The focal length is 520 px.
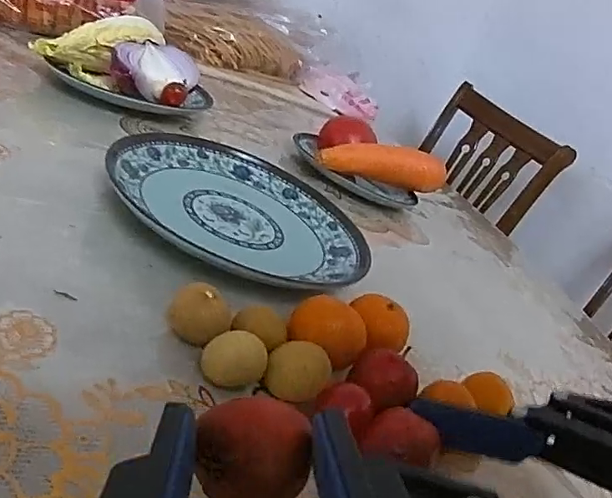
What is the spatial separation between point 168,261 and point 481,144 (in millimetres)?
1298

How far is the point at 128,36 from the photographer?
0.442 meters

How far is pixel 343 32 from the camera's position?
144.5 cm

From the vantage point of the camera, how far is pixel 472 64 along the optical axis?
169.2cm

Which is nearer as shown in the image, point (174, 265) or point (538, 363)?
point (174, 265)

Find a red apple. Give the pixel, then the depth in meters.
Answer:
(254,458), 0.112 meters

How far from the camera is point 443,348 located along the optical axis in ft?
1.033

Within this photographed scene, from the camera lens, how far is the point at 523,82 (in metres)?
1.512

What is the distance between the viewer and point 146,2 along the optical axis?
0.602 meters

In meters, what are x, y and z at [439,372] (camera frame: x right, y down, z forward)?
(0.080, 0.071, 0.289)

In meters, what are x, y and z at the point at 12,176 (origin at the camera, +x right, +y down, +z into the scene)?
(-0.163, -0.044, 0.252)

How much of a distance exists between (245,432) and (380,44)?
159.2 cm

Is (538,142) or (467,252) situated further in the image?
(538,142)

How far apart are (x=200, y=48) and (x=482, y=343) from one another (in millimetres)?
597

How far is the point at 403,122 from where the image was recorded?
1.751 metres

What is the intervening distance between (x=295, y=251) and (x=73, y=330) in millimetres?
162

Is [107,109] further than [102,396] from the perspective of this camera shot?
Yes

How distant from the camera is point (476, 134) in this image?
1367mm
